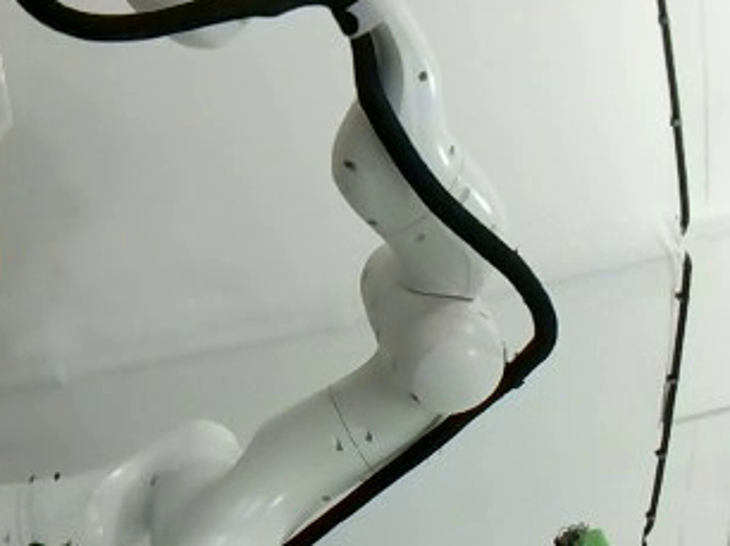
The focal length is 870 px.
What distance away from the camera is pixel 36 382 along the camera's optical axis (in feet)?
5.42

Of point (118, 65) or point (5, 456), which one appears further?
point (5, 456)

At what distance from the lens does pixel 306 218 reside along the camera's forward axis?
1623 millimetres

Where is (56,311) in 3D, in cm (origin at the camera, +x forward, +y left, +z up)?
(161.3, 60.0, -7.3)

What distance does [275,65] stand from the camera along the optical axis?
1521 mm

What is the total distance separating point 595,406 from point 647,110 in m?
0.61

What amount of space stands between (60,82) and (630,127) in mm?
1076

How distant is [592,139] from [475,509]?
0.79 meters

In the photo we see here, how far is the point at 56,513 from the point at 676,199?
4.343 feet

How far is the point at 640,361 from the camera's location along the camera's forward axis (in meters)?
1.75

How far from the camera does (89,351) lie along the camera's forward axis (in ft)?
5.42

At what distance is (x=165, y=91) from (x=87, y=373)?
0.59 m

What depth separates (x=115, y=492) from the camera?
35.90 inches

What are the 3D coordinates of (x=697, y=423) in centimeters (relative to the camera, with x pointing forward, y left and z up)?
(185.3, -75.9, -33.5)

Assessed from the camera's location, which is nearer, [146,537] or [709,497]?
[146,537]

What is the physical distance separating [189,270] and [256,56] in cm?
42.3

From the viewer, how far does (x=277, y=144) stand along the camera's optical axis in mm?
1568

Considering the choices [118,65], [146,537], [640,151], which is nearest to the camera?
[146,537]

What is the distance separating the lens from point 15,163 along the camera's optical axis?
1.50 meters

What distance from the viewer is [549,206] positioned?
1643mm

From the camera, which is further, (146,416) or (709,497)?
(709,497)

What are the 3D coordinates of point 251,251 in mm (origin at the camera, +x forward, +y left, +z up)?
(1623, 213, 41)

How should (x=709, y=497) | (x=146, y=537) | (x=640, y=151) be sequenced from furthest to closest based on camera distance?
(x=709, y=497) > (x=640, y=151) > (x=146, y=537)
